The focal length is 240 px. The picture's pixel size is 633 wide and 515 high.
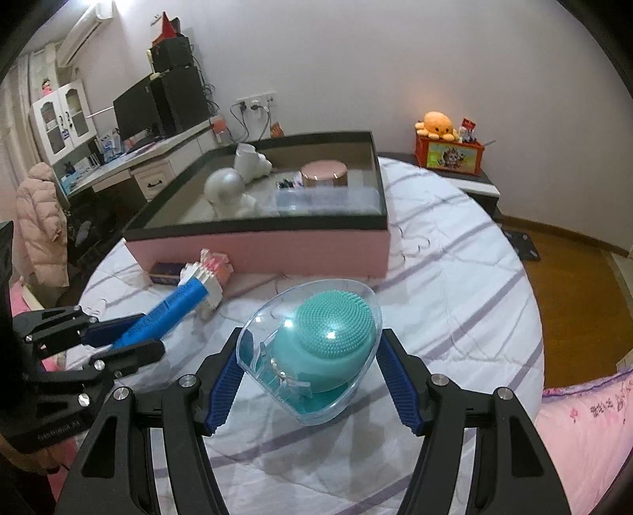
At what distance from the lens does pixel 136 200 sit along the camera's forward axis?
6.267 ft

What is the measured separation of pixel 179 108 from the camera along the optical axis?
912 mm

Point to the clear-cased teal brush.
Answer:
(316, 344)

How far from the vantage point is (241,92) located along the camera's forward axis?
1.072 m

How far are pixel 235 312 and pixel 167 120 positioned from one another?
129.9 cm

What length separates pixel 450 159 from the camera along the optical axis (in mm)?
929

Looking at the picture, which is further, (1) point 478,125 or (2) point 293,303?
(1) point 478,125

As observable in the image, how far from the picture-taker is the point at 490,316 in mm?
149

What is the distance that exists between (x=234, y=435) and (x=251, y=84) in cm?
148.6

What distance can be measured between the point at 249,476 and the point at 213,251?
18.2 centimetres

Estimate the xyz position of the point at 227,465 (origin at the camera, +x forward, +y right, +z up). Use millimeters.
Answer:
(107, -52, -118)

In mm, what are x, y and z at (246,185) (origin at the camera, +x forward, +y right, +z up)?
(350, -101, 132)

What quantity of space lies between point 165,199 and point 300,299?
0.933 feet

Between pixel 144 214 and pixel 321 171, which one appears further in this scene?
pixel 144 214

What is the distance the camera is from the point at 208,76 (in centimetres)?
100.0

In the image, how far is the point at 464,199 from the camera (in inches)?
10.23

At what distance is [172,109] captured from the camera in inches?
34.84

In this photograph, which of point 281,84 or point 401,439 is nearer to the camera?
point 401,439
